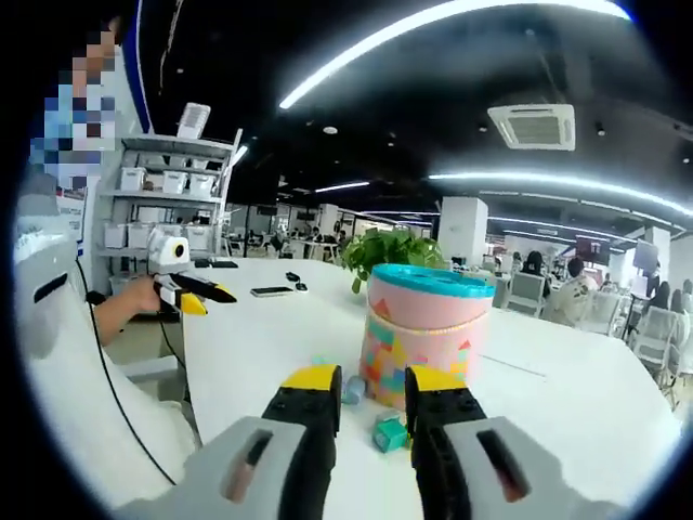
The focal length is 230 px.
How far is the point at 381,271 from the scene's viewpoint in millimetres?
315

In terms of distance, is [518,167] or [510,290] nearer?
[510,290]

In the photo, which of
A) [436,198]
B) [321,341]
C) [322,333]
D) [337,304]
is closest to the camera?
[321,341]

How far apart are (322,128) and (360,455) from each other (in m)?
3.750

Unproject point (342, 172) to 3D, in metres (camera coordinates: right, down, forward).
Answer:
(-0.518, -2.107, 4.881)

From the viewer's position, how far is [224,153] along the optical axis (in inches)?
74.65

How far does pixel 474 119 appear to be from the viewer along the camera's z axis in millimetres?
2122

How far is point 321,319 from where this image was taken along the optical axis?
63.2 cm

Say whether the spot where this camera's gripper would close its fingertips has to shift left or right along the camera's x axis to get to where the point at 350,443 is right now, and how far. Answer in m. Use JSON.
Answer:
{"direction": "left", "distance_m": 0.030}

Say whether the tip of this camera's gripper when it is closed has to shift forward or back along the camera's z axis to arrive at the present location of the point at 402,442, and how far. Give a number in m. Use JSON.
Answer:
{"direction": "forward", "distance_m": 0.081}

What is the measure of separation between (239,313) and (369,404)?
450mm

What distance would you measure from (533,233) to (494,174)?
8.792 ft

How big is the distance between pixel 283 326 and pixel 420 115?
2.887m

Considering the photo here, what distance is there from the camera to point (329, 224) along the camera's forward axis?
5.932 meters

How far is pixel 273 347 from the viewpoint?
42.2cm

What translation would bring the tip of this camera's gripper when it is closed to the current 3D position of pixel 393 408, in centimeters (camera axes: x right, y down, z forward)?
(3.0, 15.8, 16.1)

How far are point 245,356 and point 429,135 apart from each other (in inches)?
133.32

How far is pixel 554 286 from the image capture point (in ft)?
6.607

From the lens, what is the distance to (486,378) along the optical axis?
37.6 centimetres

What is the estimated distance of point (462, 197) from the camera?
4.747 m

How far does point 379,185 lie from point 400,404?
534.9 centimetres

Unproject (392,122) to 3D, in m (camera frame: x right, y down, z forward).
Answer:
(0.370, -1.951, 2.674)

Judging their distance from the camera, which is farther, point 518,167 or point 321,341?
point 518,167

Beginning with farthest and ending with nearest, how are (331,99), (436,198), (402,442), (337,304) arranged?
(436,198)
(331,99)
(337,304)
(402,442)

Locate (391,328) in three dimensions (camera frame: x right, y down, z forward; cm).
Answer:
(3.4, 8.2, 28.7)

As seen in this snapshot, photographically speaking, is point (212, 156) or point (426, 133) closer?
point (212, 156)

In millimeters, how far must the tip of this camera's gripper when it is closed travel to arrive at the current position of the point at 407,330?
153
